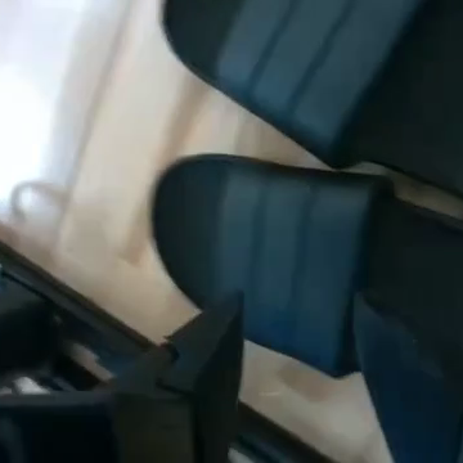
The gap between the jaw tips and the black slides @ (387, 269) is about 0.105 m.
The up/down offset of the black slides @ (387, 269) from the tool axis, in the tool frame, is 0.029 m down.
